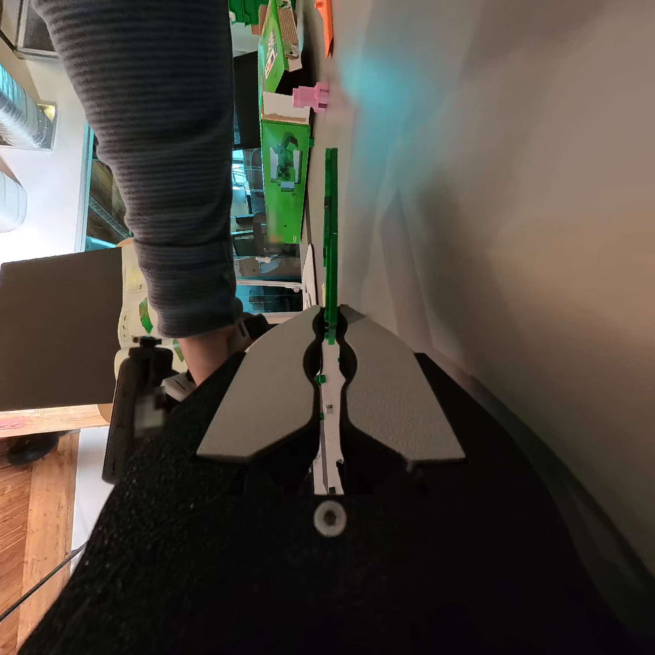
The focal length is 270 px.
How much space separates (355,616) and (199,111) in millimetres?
231

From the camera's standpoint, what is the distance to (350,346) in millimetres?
98

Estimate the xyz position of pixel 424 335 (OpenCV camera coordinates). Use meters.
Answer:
(0.047, 0.004, 0.135)

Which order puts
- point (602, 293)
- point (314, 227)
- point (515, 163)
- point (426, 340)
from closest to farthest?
point (602, 293), point (515, 163), point (426, 340), point (314, 227)

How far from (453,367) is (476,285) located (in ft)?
0.114

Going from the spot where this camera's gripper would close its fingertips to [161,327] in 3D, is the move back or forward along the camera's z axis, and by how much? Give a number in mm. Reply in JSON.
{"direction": "forward", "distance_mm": 84}

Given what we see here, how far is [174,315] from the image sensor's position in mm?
223

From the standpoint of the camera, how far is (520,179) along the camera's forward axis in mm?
80

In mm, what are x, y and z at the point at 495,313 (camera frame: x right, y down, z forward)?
(56, -5, 91)

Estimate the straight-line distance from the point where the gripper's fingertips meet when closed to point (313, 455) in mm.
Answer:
81

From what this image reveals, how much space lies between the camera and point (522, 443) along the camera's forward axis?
8.3 cm

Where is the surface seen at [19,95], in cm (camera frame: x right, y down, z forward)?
(-255.0, -192.6, 227.6)

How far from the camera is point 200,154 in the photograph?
0.181 meters

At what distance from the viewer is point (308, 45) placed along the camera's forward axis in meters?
0.423

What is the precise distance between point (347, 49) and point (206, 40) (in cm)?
14.4

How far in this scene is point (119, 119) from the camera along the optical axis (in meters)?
0.162

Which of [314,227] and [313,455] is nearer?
[313,455]

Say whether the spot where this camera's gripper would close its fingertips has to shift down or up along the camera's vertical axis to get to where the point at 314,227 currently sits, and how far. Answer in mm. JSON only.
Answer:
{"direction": "up", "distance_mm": 154}

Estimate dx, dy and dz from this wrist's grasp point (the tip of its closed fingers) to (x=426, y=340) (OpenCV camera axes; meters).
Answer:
(0.048, 0.015, -0.012)

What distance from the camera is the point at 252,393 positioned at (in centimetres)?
8.0

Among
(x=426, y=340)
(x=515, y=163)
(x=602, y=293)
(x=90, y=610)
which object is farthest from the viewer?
(x=426, y=340)

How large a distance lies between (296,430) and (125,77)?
8.26 inches

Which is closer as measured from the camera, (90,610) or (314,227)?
(90,610)

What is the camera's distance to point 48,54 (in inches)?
102.44

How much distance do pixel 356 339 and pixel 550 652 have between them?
78mm

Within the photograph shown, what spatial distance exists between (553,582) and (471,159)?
116 millimetres

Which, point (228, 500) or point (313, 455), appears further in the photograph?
point (313, 455)
